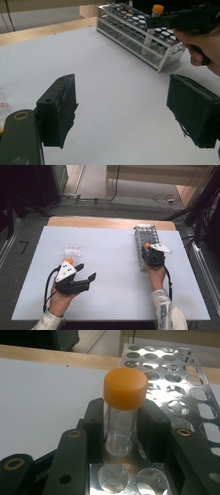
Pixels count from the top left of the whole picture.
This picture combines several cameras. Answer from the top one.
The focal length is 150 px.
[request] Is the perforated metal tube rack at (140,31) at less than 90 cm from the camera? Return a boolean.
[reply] True
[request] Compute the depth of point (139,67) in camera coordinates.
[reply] 36.9 cm.
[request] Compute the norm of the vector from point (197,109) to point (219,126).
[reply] 1.1 cm.
